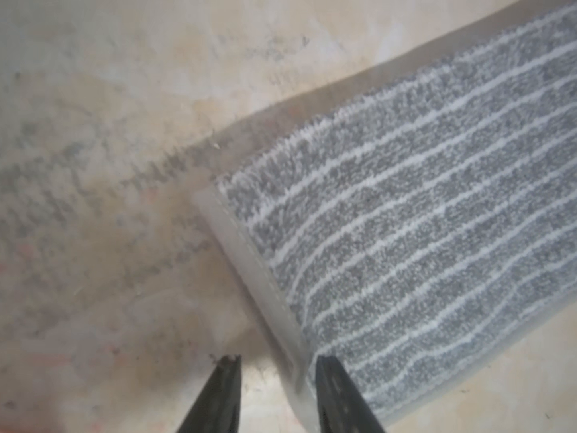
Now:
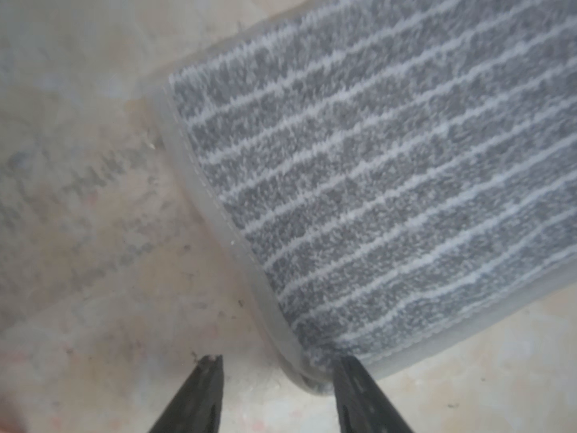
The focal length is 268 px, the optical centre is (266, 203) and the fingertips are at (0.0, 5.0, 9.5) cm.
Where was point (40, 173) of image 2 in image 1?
[98, 165]
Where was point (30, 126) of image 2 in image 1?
[91, 116]
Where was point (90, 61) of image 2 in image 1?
[158, 56]
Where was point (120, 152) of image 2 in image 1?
[184, 149]
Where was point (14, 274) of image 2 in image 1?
[60, 270]
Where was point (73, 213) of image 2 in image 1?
[131, 208]
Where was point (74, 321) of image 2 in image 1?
[122, 320]
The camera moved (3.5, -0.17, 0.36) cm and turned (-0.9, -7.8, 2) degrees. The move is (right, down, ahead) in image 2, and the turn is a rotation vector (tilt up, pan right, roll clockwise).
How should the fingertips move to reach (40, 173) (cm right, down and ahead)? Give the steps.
Match in image 1: (98, 165)
Lens distortion: small
With the camera's turn undone = (98, 165) rotated by (0.9, 7.8, -2) degrees = (144, 168)
Shift in x = 144 − 40 = 104 px
Pixels from centre = 144 − 266 = -122 px
Depth = (focal length × move right − pixels from centre × move ahead) / shift = (268 × 3.5 − (-122) × 0.36) / 104 = (938 − (-43.92)) / 104 = 981.92 / 104 = 9.4 cm
Right of the camera = (x − centre x) × depth / focal length = (40 − 266) × 9.4 / 268 = -7.9 cm
Down from the camera = (y − centre y) × depth / focal length = (173 − 203) × 9.4 / 268 = -1.1 cm
From the fingertips = (right, down, depth) − fingertips = (-7.9, -1.1, 9.4) − (0.0, 5.0, 9.5) = (-7.9, -6.1, -0.1) cm
Would closing now pinch that exact spot? no
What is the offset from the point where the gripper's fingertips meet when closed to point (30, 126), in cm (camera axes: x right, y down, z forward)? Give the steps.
Match in image 1: (91, 116)
Lens distortion: small
With the camera's turn undone = (91, 116) rotated by (0.9, 7.8, -2) degrees = (136, 123)
Shift in x = 136 − 30 = 106 px
Pixels from centre = 136 − 266 = -130 px
Depth = (focal length × move right − pixels from centre × move ahead) / shift = (268 × 3.5 − (-130) × 0.36) / 106 = (938 − (-46.8)) / 106 = 984.8 / 106 = 9.3 cm
Right of the camera ≈ -8.2 cm
Down from the camera ≈ -2.5 cm
From the fingertips = (right, down, depth) − fingertips = (-8.2, -2.5, 9.3) − (0.0, 5.0, 9.5) = (-8.2, -7.5, -0.2) cm
Would closing now pinch that exact spot? no
